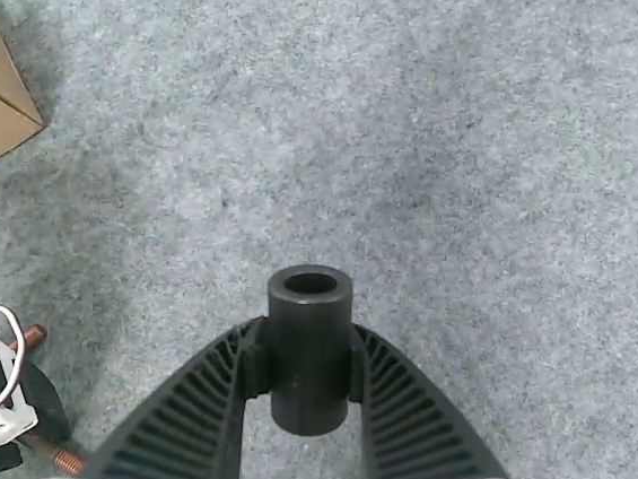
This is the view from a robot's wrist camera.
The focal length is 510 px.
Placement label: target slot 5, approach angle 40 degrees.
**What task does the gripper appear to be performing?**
The gripper appears to be holding a dark hollow cylinder, possibly in order to move or place it.

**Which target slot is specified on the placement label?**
The placement label specifies target slot 5.

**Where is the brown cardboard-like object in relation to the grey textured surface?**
The brown cardboard-like object is on the grey textured surface.

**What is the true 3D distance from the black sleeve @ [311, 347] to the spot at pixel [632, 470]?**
It comes to 21.3 cm.

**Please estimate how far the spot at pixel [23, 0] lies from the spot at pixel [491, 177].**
Best guess: 32.5 cm.

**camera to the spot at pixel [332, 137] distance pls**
Estimated at 29.6 cm.

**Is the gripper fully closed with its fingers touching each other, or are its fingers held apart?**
The gripper is partly open, with its fingers held apart by the object between them.

